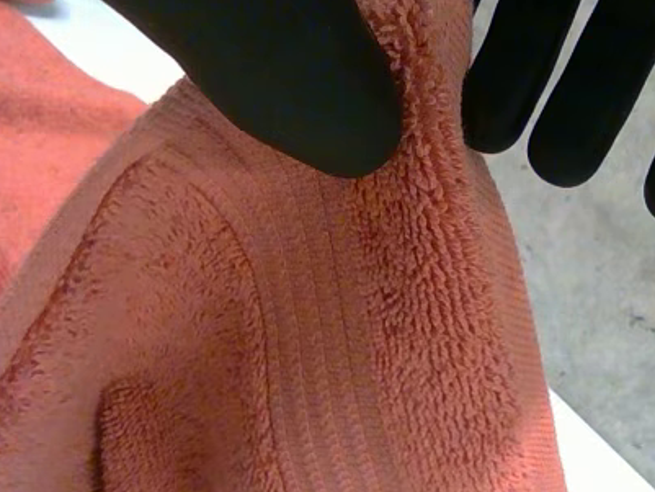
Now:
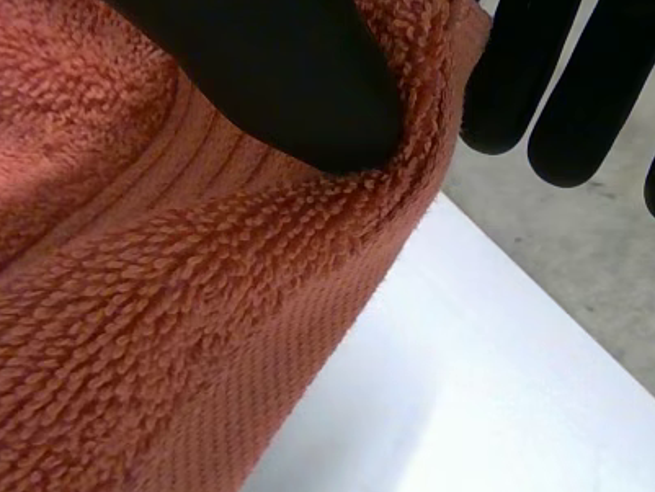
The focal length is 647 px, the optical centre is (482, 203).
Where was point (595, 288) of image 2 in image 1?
[642, 424]
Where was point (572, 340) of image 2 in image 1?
[620, 481]
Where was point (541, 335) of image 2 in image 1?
[588, 476]
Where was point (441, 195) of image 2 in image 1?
hidden
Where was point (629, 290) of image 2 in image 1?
out of view
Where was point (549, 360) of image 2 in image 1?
out of view
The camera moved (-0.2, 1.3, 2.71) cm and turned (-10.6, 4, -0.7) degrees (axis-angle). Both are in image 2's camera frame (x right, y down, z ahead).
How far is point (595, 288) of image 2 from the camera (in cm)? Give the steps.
Same point in image 1: (642, 424)
Lens distortion: small
Corrected for the turn = (642, 424) rotated by (10.6, -4, 0.7) degrees = (587, 296)
Disparity in x = 587 - 595 = -8 px, too small to triangulate
Depth by eye ~ 61.6 cm
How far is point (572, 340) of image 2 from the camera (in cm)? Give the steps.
Same point in image 1: (620, 481)
Lens distortion: small
Corrected for the turn = (620, 481) rotated by (10.6, -4, 0.7) degrees = (564, 347)
Disparity in x = 564 - 572 = -8 px, too small to triangulate
Depth by eye ~ 56.7 cm
